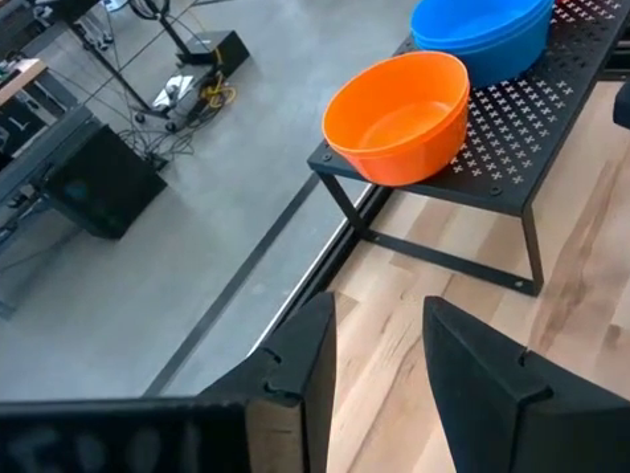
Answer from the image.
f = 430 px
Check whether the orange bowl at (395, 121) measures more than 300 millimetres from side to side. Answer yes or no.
no

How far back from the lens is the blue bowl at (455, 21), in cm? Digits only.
41.2

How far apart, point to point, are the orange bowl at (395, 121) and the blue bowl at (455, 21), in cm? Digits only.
12.3

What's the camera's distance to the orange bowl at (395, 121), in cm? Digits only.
38.8

